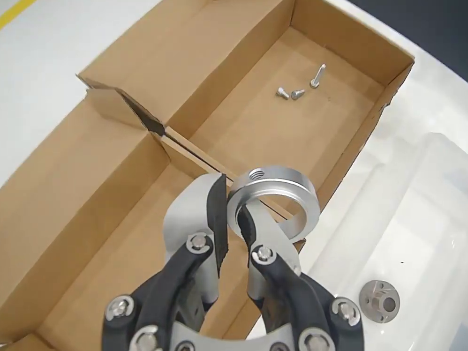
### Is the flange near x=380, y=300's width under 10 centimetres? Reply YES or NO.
YES

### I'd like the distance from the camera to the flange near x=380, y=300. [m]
0.282 metres

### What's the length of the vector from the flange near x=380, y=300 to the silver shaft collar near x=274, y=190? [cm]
27.1 centimetres

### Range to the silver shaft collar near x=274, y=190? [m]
0.122 metres

